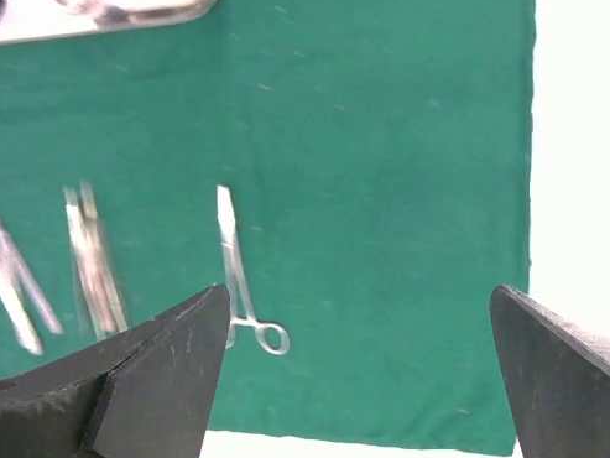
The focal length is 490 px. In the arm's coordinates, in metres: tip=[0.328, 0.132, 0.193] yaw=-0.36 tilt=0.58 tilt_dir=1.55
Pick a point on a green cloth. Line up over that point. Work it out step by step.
Green cloth: at (352, 88)
Going straight down, the gripper lands at: (422, 179)
Error right in the picture ≈ -0.045 m
Error up in the picture ≈ 0.056 m
Picture right, in the arm's axes = (cos(yaw), sin(yaw)) = (cos(-0.36), sin(-0.36)) = (0.936, -0.352)
Picture up, in the arm's axes = (-sin(yaw), cos(yaw)) = (0.352, 0.936)
Move = error right × picture right + error up × picture up = -0.045 × (0.936, -0.352) + 0.056 × (0.352, 0.936) = (-0.022, 0.068) m
Target = tip + move = (0.328, 0.132) + (-0.022, 0.068) = (0.306, 0.200) m
Length of the move = √((-0.022)² + 0.068²) = 0.071 m
Lined up before moving (within 0.02 m)? 0.071 ≥ 0.02, so no
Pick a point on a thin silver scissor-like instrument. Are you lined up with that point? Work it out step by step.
Thin silver scissor-like instrument: at (234, 267)
Going straight down, the gripper lands at: (422, 179)
Error right in the picture ≈ -0.137 m
Error up in the picture ≈ -0.073 m
Picture right, in the arm's axes = (cos(yaw), sin(yaw)) = (cos(-0.36), sin(-0.36)) = (0.936, -0.352)
Picture up, in the arm's axes = (-sin(yaw), cos(yaw)) = (0.352, 0.936)
Move = error right × picture right + error up × picture up = -0.137 × (0.936, -0.352) + (-0.073) × (0.352, 0.936) = (-0.154, -0.020) m
Target = tip + move = (0.328, 0.132) + (-0.154, -0.020) = (0.174, 0.112) m
Length of the move = √((-0.154)² + (-0.020)²) = 0.155 m
Lined up (within 0.02 m)? 0.155 ≥ 0.02, so no
